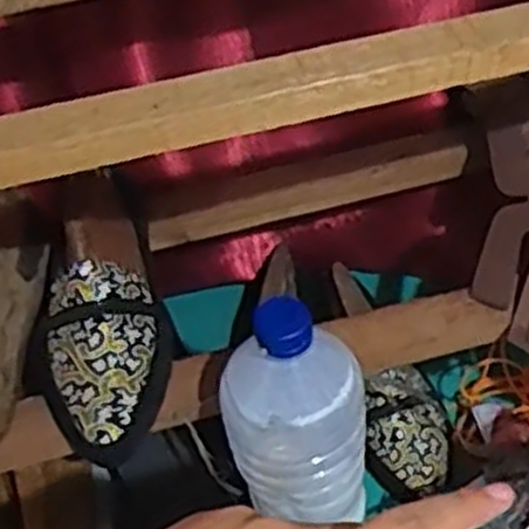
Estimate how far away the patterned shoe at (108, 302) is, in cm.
58.2
